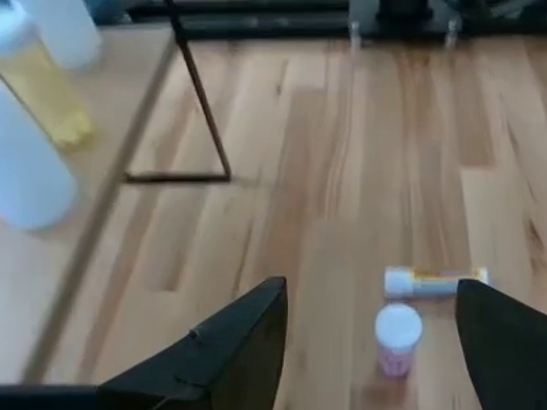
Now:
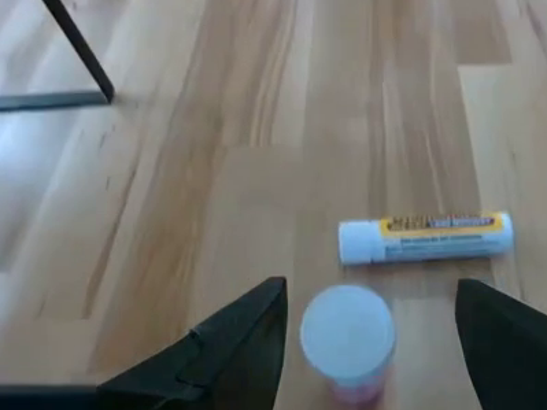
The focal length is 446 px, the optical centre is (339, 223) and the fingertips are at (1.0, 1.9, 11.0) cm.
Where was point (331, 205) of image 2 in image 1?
[377, 257]
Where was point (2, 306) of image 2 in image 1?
[176, 313]
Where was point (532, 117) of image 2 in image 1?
[506, 206]
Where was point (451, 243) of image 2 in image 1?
[452, 286]
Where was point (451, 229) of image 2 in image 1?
[453, 277]
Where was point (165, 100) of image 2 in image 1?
[266, 182]
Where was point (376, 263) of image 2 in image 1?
[407, 297]
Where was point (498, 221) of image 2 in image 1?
[480, 273]
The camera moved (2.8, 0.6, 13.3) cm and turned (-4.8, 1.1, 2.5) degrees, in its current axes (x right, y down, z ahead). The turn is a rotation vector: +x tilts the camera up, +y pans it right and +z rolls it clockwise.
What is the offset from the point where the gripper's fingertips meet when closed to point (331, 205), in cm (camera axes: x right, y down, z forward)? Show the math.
Match in image 1: (377, 257)
Lens distortion: small
With the camera's turn undone = (377, 257) rotated by (4.8, -1.1, -2.5) degrees = (369, 218)
Disparity in x = 369 − 331 = 38 px
Pixels from centre = 369 − 339 = 30 px
Depth = (focal length × move right − pixels from centre × move ahead) / disparity = (446 × 2.8 − 30 × 13.3) / 38 = (1248.8 − 399) / 38 = 849.8 / 38 = 22.4 cm
Right of the camera = (x − centre x) × depth / focal length = (331 − 339) × 22.4 / 446 = -0.4 cm
Down from the camera = (y − centre y) × depth / focal length = (205 − 223) × 22.4 / 446 = -0.9 cm
From the fingertips = (right, down, depth) − fingertips = (-0.4, -0.9, 22.4) − (1.0, 1.9, 11.0) = (-1.4, -2.8, 11.4) cm
Would closing now pinch that exact spot? no
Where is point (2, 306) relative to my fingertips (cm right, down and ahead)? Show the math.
Match in image 1: (176, 313)
Lens distortion: small
With the camera's turn undone = (176, 313) rotated by (4.8, -1.1, -2.5) degrees = (172, 282)
Disparity in x = 172 − 2 = 170 px
Pixels from centre = 172 − 339 = -167 px
Depth = (focal length × move right − pixels from centre × move ahead) / disparity = (446 × 2.8 − (-167) × 13.3) / 170 = (1248.8 − (-2221.1)) / 170 = 3469.9 / 170 = 20.4 cm
Right of the camera ≈ -15.7 cm
Down from the camera ≈ 3.9 cm
From the fingertips = (right, down, depth) − fingertips = (-15.7, 3.9, 20.4) − (1.0, 1.9, 11.0) = (-16.7, 2.0, 9.4) cm
Would closing now pinch that exact spot? no
